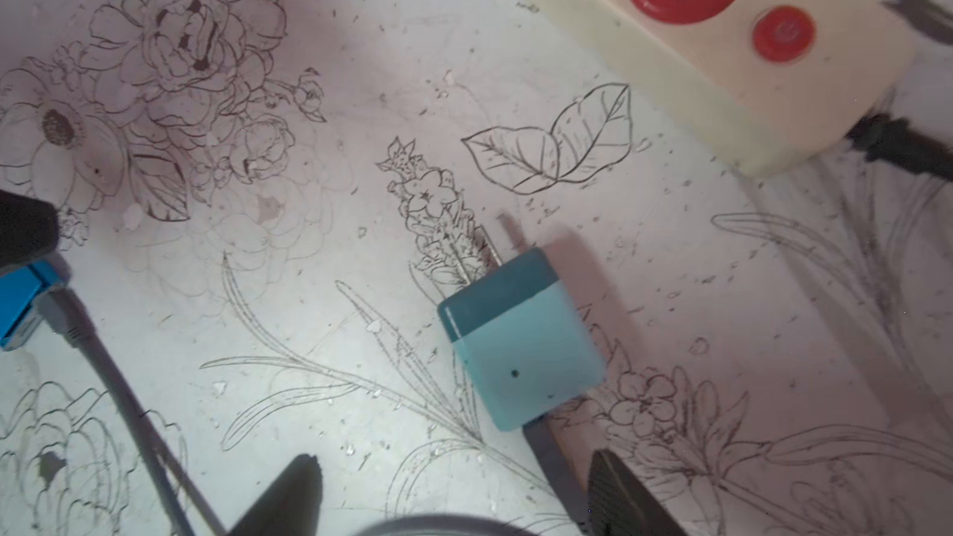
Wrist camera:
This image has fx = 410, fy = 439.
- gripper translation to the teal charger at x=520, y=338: 2.1 cm right, 0.6 cm up and 4.2 cm forward
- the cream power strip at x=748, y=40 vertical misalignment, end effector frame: 8.5 cm up
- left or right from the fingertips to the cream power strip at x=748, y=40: Right
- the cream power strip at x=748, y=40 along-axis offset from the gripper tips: 7.4 cm
